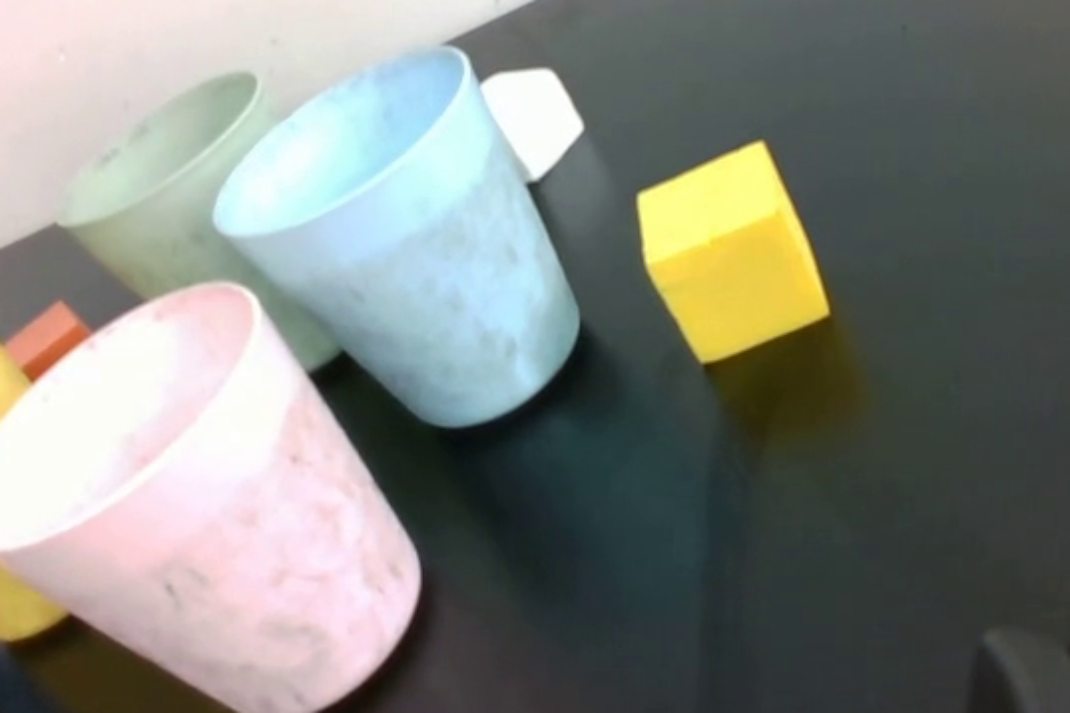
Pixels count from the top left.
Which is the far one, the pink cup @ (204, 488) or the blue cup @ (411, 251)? the blue cup
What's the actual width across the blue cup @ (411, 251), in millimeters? roughly 66 millimeters
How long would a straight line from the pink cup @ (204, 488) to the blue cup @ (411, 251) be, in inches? roughly 3 inches
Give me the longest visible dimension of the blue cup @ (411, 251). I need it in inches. roughly 4 inches
